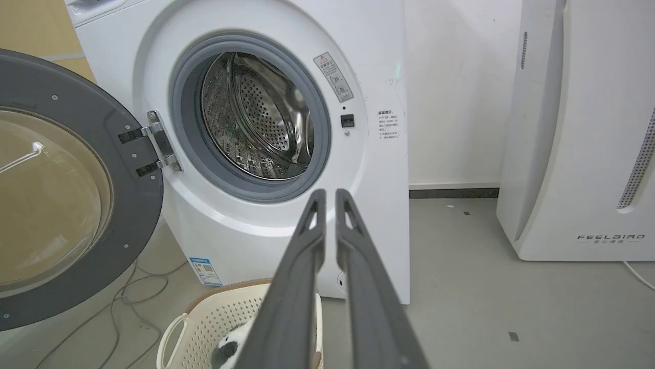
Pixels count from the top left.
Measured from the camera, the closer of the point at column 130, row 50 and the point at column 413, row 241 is the point at column 130, row 50.
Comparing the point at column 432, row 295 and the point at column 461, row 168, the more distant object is the point at column 461, row 168.
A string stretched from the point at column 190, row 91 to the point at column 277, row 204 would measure 29.4 cm.
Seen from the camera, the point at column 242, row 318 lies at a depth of 60.4 cm.
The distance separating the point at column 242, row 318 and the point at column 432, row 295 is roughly 48.1 cm.
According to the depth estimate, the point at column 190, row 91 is 50.9 cm from the camera.
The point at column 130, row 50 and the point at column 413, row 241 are 86.9 cm apart.
